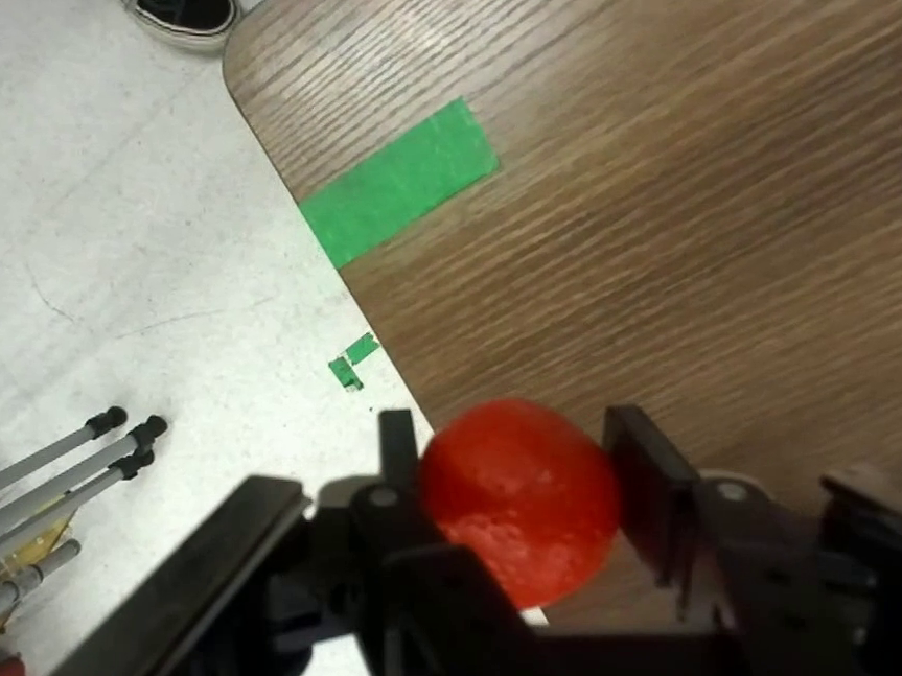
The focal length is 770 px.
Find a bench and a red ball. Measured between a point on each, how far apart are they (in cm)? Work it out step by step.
Bench: pixel (759, 262), depth ≈ 21.2 cm
Red ball: pixel (524, 506), depth ≈ 14.8 cm
Gap across the image ≈ 9.6 cm
Depth gap = 21.2 - 14.8 = 6.4 cm
Distance = √(gap across the image² + depth gap²) = √(9.6² + 6.4²) = 11.5 cm
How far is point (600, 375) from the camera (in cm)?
22.7
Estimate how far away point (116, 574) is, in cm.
103.7
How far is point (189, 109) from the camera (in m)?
0.902
